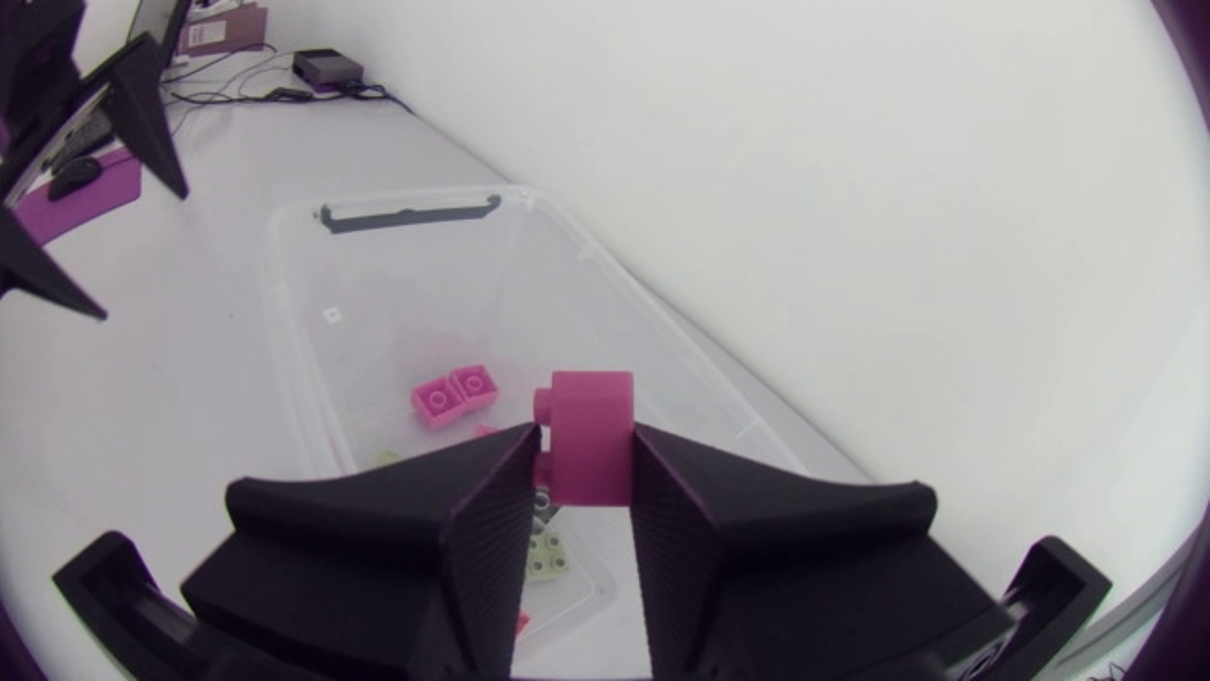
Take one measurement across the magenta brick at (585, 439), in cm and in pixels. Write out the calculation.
Physical size: about 3.3 cm
Opposite edges: (585, 371), (585, 506)
Size in the image = 506 - 371 = 135 px
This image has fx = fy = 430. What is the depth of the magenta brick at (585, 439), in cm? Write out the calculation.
Distance from the camera = focal length * physical size / size in the image = 430 * 3.3 / 135 = 10.5 cm
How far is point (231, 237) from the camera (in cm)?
36.3
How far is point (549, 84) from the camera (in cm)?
56.9
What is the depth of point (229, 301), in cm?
31.2
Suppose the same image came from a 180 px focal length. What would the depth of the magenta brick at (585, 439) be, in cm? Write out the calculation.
Distance from the camera = focal length * physical size / size in the image = 180 * 3.3 / 135 = 4.4 cm
